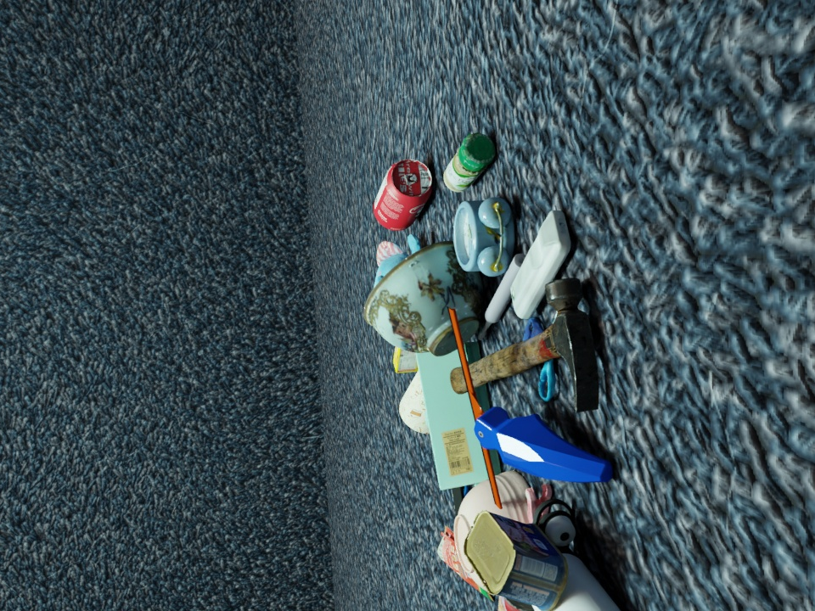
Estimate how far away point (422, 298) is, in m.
0.93
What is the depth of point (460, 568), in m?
1.07
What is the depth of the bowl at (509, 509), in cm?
91.9
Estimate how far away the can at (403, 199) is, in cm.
123.3
